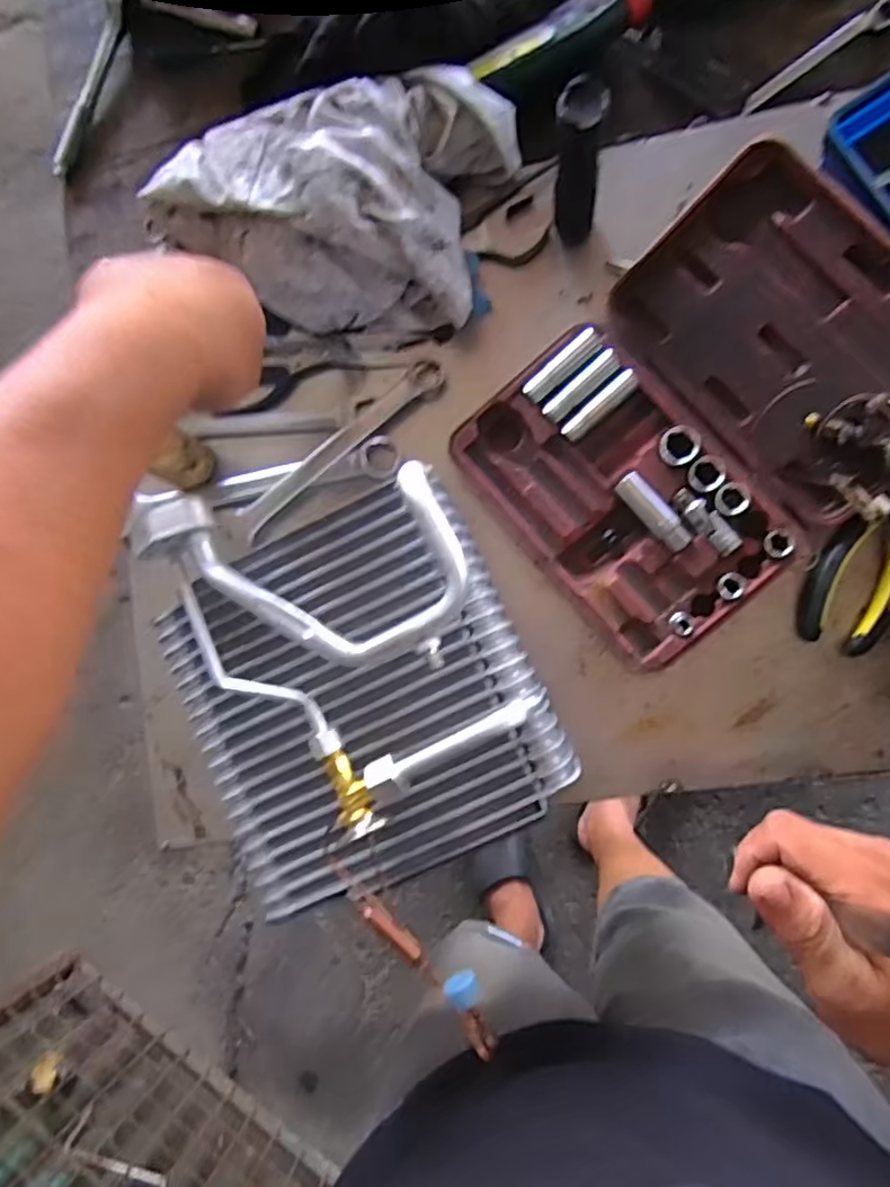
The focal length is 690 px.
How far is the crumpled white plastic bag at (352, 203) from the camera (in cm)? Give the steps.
Opposite edges: (152, 174), (516, 174)
True size: about 27.4 cm
Size in the image = 516 - 152 = 364 px
Depth = focal length * true size / size in the image = 690 * 27.4 / 364 = 51.9 cm
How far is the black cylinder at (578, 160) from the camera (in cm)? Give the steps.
Opposite edges: (589, 73), (564, 247)
True size: about 12.3 cm
Size in the image = sqrt((589 - 564)^2 + (247 - 73)^2) = 176 px
Depth = focal length * true size / size in the image = 690 * 12.3 / 176 = 48.2 cm
